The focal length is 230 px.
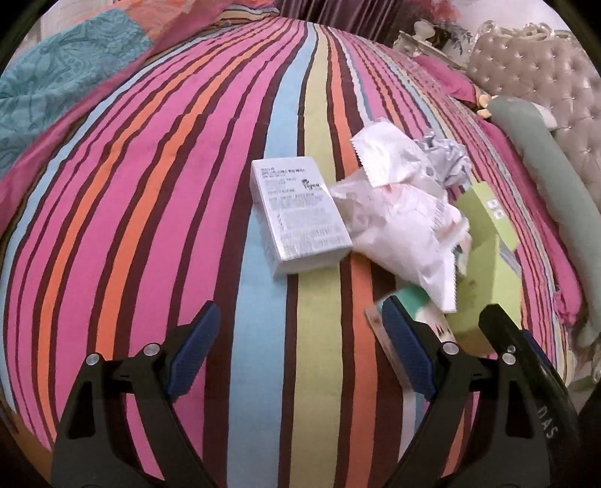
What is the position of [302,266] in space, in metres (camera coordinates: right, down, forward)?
(0.001, 0.013, 0.141)

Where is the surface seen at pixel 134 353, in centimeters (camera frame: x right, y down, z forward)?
(-10.1, 6.6, 10.3)

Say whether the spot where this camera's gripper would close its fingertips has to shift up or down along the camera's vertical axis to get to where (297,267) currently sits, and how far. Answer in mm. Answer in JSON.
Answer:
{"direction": "up", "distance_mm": 21}

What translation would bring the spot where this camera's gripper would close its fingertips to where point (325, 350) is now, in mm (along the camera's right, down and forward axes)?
(16, 31, 2)

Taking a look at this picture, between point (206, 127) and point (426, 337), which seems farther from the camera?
point (206, 127)

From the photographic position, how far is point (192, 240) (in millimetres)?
145

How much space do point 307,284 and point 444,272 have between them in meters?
0.092

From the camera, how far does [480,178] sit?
1.006 ft

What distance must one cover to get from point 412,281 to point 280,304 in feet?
0.276

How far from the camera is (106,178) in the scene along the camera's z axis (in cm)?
14.7

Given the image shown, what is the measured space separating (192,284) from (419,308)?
5.77 inches

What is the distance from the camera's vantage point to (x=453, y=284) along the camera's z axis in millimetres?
132

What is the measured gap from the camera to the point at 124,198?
14.4 centimetres

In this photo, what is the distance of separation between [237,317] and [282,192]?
81mm

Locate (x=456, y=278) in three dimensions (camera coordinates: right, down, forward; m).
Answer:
(0.137, 0.029, 0.168)

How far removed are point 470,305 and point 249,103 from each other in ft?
0.983

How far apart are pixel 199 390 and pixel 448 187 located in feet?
1.071

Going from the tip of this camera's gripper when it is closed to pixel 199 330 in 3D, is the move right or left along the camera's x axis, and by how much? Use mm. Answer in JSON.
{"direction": "left", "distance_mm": 41}

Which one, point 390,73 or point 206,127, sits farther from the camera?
point 390,73

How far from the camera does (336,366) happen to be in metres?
0.129

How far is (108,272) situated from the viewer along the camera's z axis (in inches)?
4.65

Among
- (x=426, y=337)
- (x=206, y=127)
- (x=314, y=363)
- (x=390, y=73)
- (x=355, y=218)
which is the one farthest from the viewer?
(x=390, y=73)

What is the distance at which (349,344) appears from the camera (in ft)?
0.451

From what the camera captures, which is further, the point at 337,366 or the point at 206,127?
the point at 206,127

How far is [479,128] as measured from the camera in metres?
0.493

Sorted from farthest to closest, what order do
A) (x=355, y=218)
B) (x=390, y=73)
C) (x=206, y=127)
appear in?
1. (x=390, y=73)
2. (x=206, y=127)
3. (x=355, y=218)

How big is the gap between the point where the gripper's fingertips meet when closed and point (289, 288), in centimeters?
1.8
